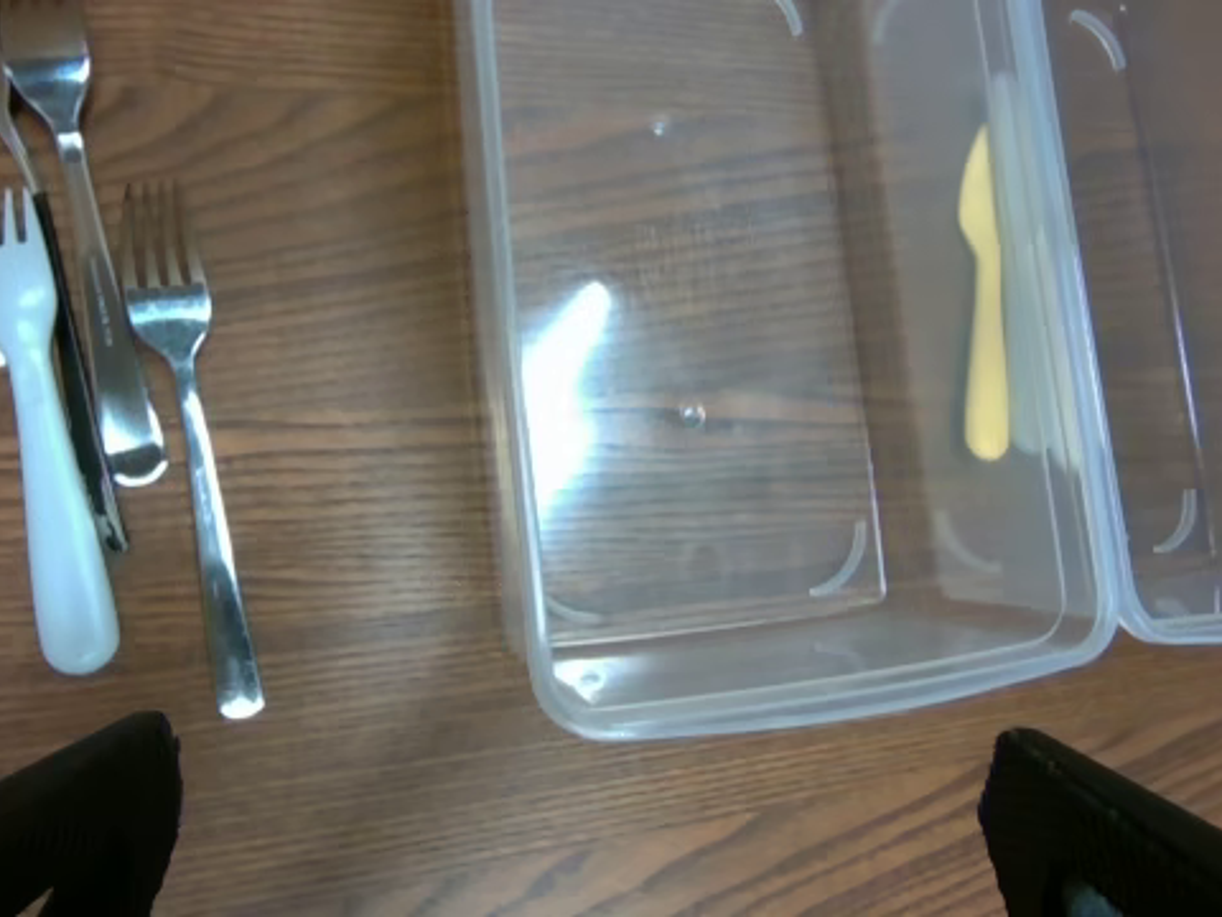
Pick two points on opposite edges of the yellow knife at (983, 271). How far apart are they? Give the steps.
Physical size ≈ 15.5 cm
Edges: (980, 128), (988, 459)
Apparent size = √((988 − 980)² + (459 − 128)²) = 331 px
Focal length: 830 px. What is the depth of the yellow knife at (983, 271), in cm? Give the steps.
Distance from the camera = focal length × physical size ÷ apparent size = 830 × 15.5 ÷ 331 = 38.9 cm
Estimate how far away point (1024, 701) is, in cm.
35.6
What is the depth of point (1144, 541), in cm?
38.4
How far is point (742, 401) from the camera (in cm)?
33.5
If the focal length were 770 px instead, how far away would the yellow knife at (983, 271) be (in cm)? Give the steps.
Distance from the camera = focal length × physical size ÷ apparent size = 770 × 15.5 ÷ 331 = 36.1 cm
